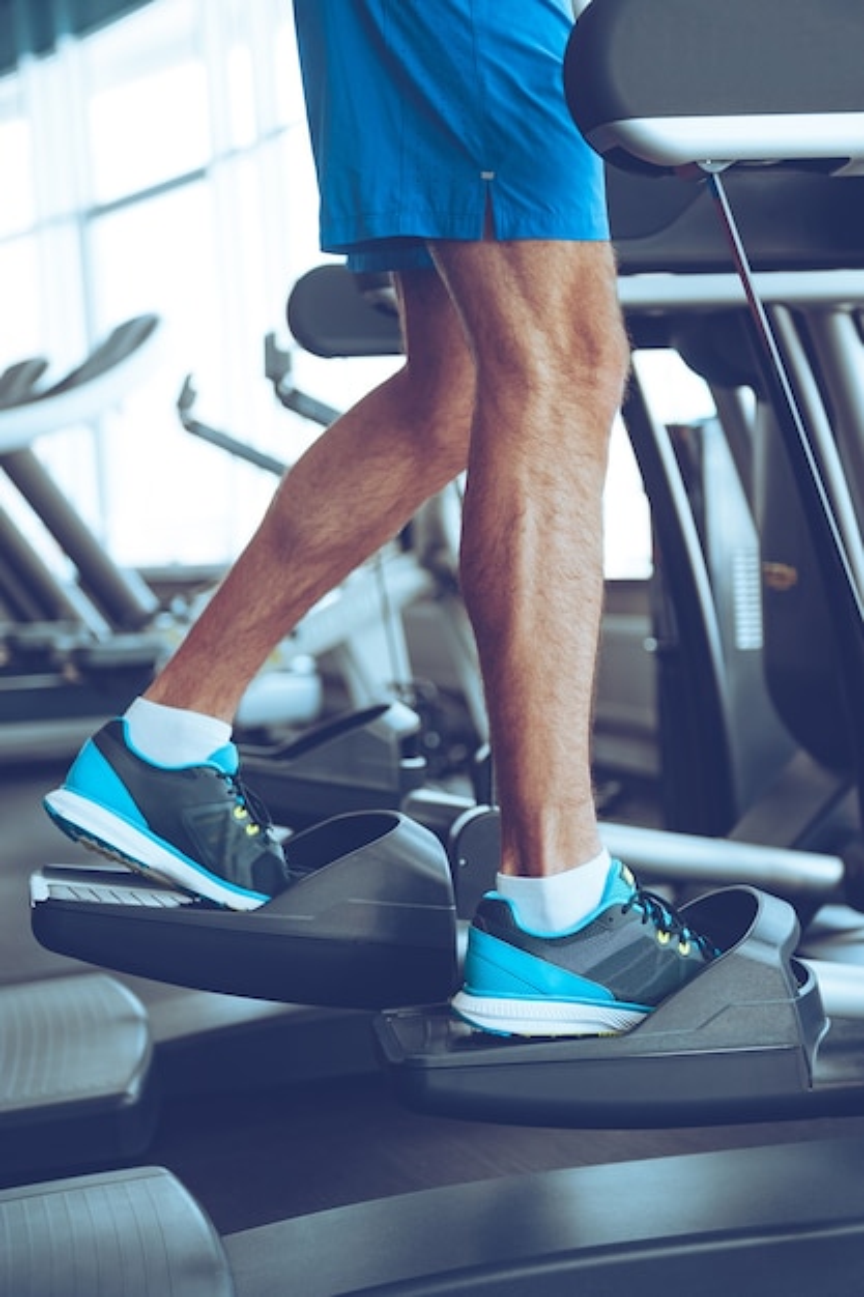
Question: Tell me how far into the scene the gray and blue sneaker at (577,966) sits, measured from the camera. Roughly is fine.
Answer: around 6 ft

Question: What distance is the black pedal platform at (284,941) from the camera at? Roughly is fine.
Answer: around 6 ft

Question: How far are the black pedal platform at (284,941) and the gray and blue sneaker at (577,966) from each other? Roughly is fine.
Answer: around 1 ft

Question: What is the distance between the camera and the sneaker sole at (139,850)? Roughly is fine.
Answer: around 6 ft

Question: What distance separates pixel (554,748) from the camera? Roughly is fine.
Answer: around 6 ft

